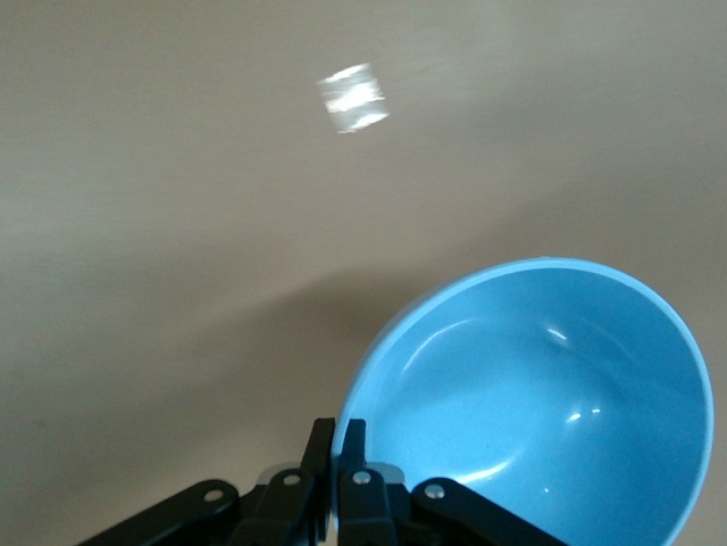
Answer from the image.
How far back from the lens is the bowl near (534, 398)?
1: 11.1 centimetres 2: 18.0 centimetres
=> 2
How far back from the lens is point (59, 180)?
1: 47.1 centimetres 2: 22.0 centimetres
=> 2
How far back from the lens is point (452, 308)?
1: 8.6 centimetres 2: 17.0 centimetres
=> 2
